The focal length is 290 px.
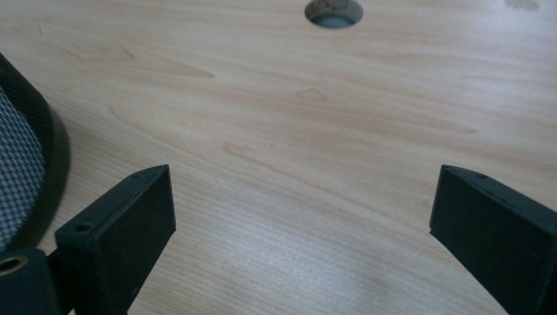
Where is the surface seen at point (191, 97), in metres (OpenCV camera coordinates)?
(-0.060, -0.041, 0.199)

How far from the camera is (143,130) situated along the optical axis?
18.6 cm

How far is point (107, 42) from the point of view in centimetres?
23.7

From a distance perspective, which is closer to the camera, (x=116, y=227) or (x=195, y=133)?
(x=116, y=227)

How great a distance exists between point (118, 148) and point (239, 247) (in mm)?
102

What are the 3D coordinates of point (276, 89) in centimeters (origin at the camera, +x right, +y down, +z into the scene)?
(-0.1, -4.7, 19.8)

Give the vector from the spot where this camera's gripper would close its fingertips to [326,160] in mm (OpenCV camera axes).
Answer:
(19, -4, 54)

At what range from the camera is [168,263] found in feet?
0.462

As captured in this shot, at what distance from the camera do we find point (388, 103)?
0.187 metres

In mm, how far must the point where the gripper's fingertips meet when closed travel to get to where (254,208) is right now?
51

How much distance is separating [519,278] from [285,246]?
3.68 inches

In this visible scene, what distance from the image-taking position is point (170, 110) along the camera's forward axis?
193 mm

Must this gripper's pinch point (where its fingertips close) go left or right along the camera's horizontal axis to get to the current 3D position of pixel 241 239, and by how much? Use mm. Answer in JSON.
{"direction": "left", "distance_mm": 28}

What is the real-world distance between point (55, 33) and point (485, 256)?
33.3 cm

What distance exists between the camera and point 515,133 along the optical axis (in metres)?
0.170

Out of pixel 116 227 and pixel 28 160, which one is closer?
pixel 116 227

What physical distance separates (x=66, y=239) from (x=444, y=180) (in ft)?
0.331

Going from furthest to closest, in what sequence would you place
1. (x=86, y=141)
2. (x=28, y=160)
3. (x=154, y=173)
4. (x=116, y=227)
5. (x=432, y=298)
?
(x=86, y=141) → (x=28, y=160) → (x=432, y=298) → (x=154, y=173) → (x=116, y=227)

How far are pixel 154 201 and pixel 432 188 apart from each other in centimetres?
14.0

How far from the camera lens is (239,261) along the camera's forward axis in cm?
13.9

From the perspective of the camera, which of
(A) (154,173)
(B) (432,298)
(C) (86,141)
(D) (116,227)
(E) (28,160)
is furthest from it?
(C) (86,141)

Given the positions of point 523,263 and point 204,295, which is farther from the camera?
point 204,295

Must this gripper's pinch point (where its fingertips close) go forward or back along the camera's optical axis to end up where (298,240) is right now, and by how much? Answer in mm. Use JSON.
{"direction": "forward", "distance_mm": 31}

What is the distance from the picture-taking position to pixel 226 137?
0.588ft

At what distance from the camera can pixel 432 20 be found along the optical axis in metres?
0.230

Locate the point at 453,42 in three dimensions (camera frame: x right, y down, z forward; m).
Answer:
(0.133, -0.087, 0.214)

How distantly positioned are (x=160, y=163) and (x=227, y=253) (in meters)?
0.071
